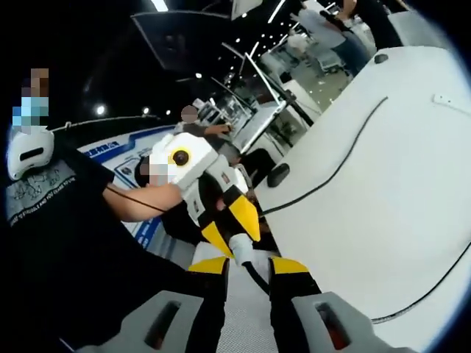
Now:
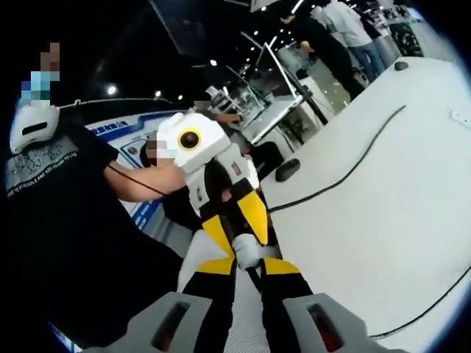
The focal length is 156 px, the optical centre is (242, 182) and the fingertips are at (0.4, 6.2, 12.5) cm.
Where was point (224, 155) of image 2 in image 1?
[214, 167]
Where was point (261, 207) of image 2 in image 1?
[251, 208]
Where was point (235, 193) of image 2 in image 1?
[227, 201]
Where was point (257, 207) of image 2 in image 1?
[247, 208]
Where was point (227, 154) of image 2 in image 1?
[216, 166]
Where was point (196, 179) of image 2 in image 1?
[192, 193]
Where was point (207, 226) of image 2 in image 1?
[206, 233]
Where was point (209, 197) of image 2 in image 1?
[205, 207]
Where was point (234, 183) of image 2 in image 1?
[224, 191]
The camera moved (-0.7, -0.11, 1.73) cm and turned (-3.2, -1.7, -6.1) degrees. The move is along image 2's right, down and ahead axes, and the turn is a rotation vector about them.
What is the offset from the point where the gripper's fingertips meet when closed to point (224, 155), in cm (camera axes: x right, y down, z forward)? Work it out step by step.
Match in image 1: (214, 167)
Lens distortion: small
Corrected for the turn = (214, 167) rotated by (3.2, 1.7, 6.1) degrees = (221, 156)
Disparity in x = 221 - 224 = -3 px, too small to triangulate
Depth by eye ≈ 19.2 cm
Right of the camera = (x - centre x) · depth / focal length = (224 - 242) · 19.2 / 156 = -2.2 cm
Down from the camera = (y - centre y) · depth / focal length = (155 - 182) · 19.2 / 156 = -3.3 cm
Offset = (right, down, depth) - fingertips = (-2.2, -3.3, 19.2) - (0.4, 6.2, 12.5) = (-2.6, -9.5, 6.7) cm
Is that point where the fingertips would close? no
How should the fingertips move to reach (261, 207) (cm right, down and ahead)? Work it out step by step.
Match in image 1: (251, 208)
Lens distortion: small
Corrected for the turn = (251, 208) rotated by (3.2, 1.7, 6.1) degrees = (253, 200)
Disparity in x = 253 - 261 = -8 px, too small to triangulate
Depth by eye ≈ 14.8 cm
Right of the camera = (x - centre x) · depth / focal length = (261 - 242) · 14.8 / 156 = 1.8 cm
Down from the camera = (y - centre y) · depth / focal length = (207 - 182) · 14.8 / 156 = 2.4 cm
Offset = (right, down, depth) - fingertips = (1.8, 2.4, 14.8) - (0.4, 6.2, 12.5) = (1.4, -3.8, 2.3) cm
Is that point where the fingertips would close? no
